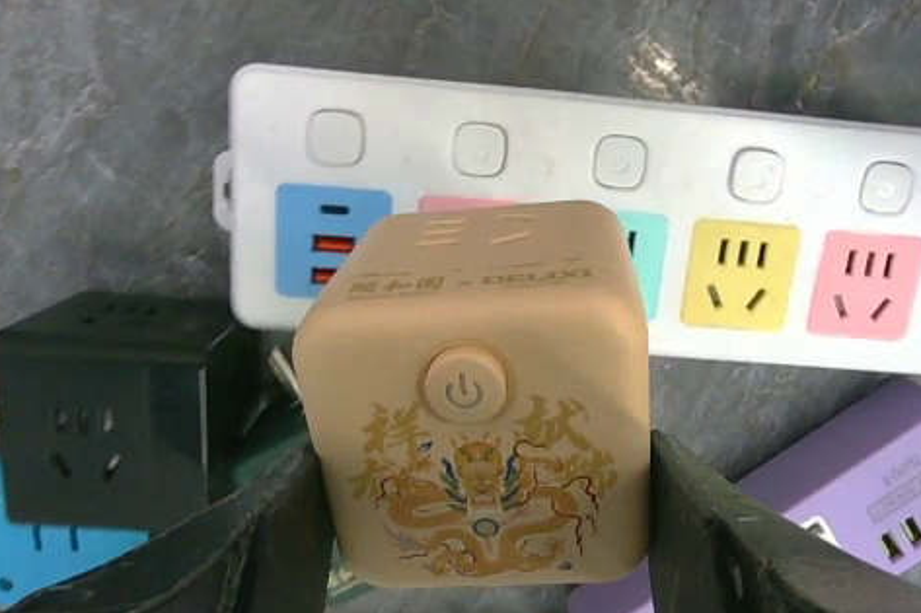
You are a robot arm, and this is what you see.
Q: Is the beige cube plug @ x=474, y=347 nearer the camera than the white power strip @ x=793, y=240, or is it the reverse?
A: beige cube plug
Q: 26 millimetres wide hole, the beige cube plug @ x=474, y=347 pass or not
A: no
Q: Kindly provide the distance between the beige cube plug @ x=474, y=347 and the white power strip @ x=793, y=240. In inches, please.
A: 6.2
